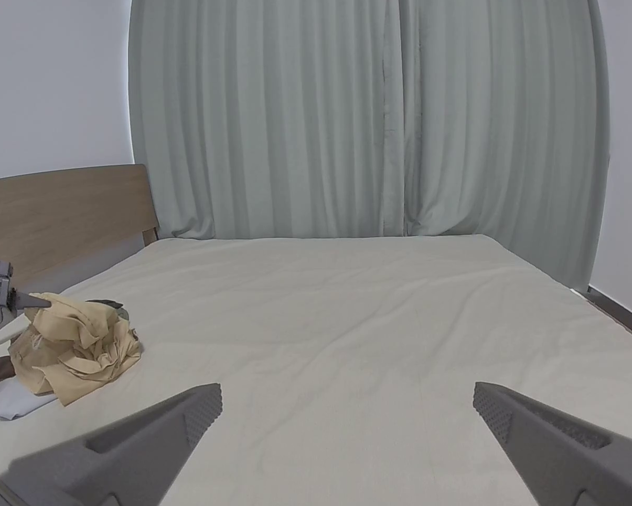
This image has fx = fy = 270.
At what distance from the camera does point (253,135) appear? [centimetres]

137.2

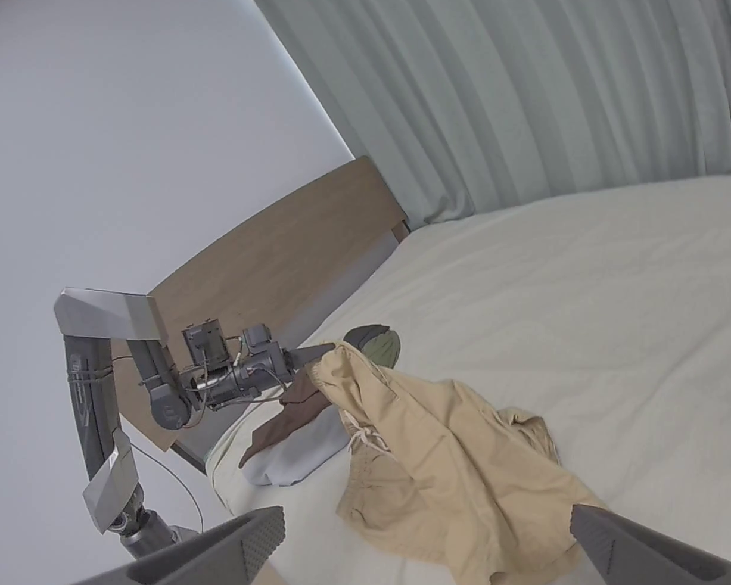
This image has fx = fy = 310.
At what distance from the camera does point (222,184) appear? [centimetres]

122.5

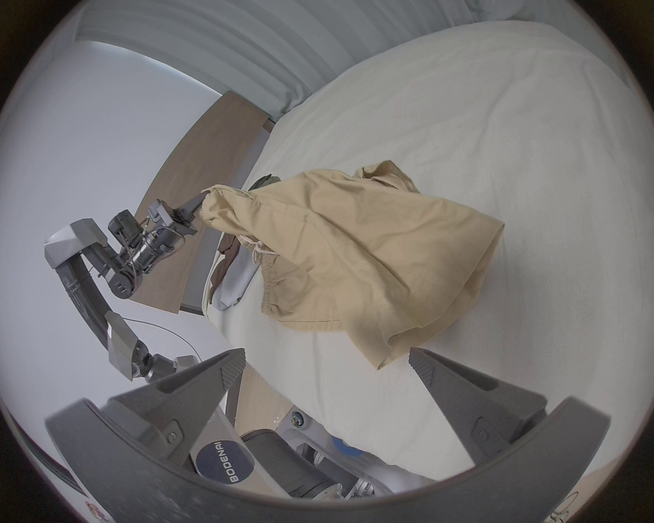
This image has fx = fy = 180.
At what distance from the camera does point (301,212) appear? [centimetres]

25.0

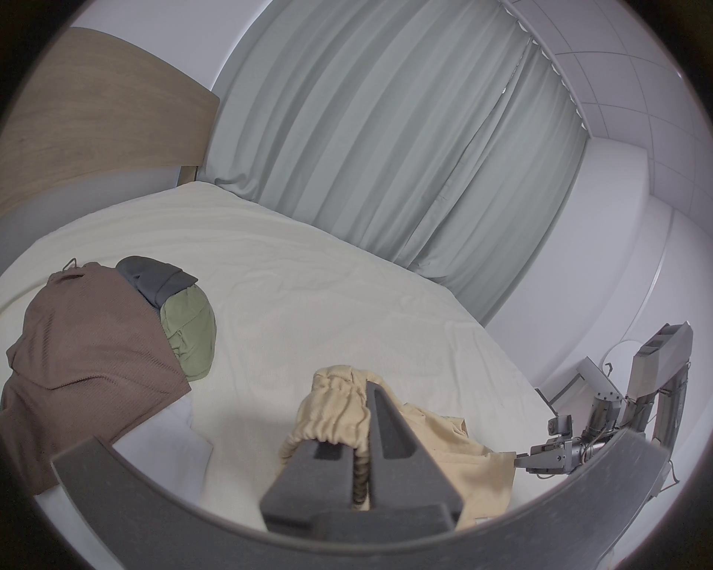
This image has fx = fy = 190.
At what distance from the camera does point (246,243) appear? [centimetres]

53.8

